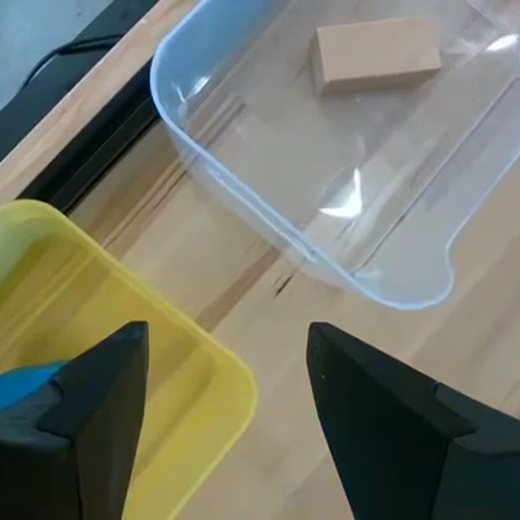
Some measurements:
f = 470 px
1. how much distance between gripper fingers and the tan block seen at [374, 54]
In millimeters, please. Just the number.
191
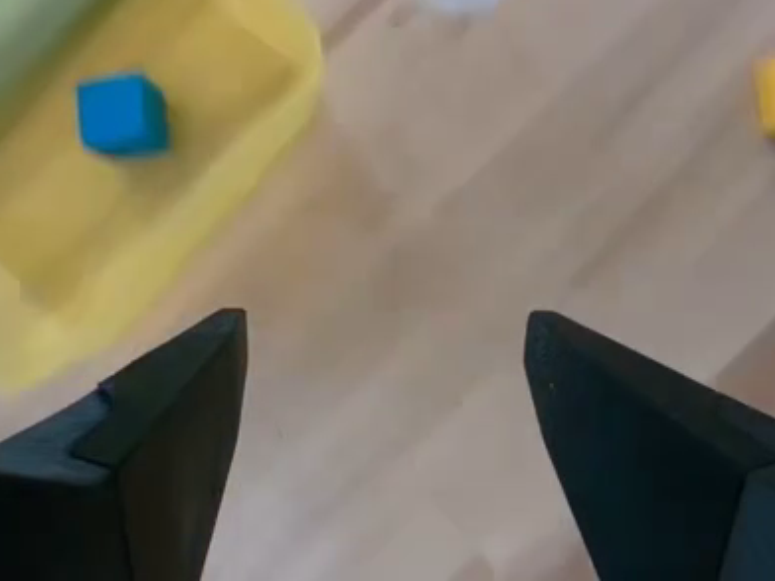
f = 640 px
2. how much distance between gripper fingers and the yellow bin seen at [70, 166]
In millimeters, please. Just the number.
249
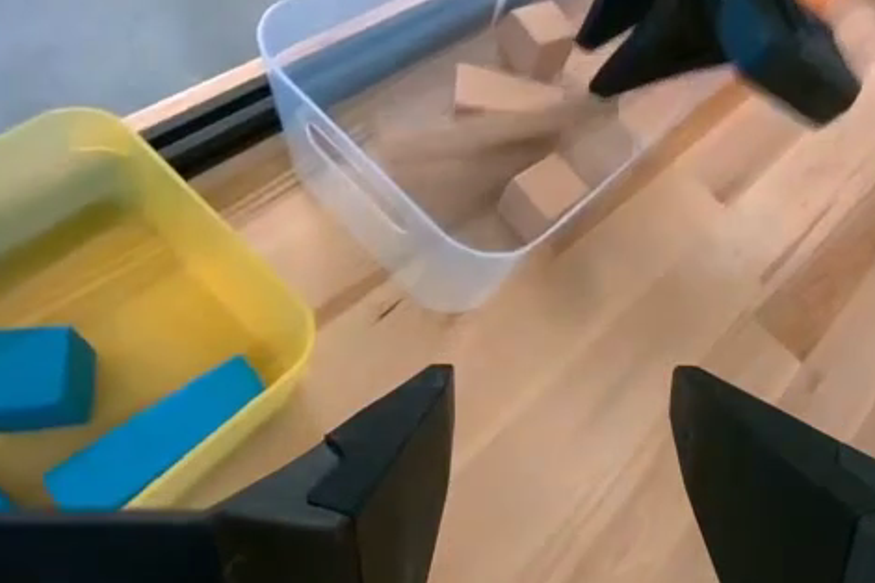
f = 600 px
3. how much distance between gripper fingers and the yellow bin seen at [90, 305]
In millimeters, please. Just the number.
227
